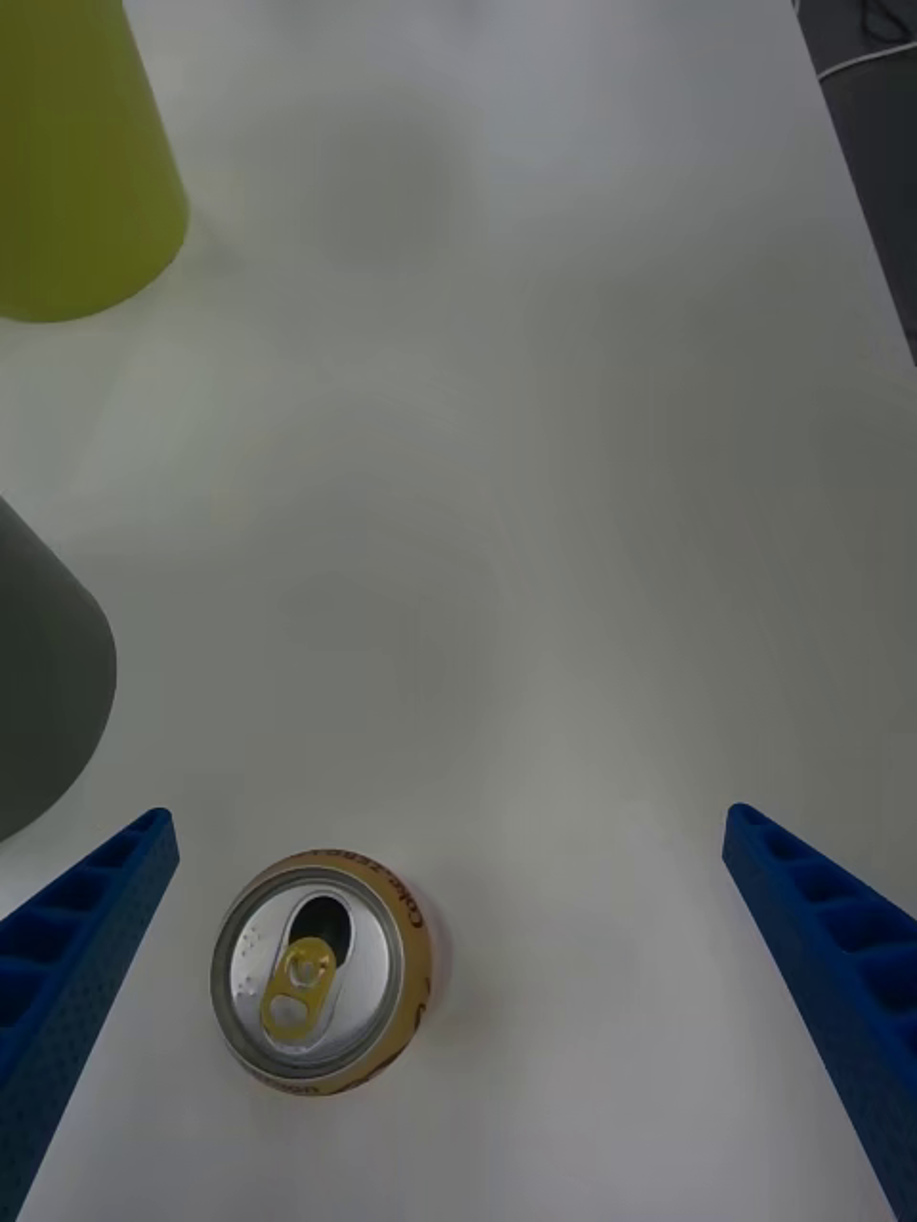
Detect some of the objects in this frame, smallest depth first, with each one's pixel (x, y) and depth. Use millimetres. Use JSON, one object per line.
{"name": "gold soda can", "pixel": [321, 972], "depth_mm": 203}
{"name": "gray cup", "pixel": [58, 667], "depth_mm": 317}
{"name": "yellow-green cup", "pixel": [94, 201], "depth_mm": 418}

